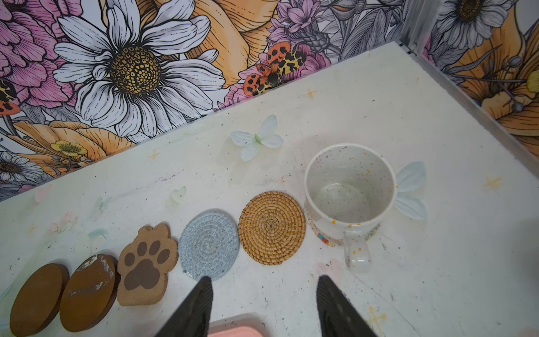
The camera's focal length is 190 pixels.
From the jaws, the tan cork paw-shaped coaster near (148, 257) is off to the left as seen in the photo.
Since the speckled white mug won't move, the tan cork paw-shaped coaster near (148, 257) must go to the right in the image to meet it.
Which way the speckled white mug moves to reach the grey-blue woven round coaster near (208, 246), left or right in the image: left.
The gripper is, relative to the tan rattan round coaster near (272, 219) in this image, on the left.
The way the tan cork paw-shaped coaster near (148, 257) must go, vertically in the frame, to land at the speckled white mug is up.
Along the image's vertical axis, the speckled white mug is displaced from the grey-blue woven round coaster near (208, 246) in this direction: up.
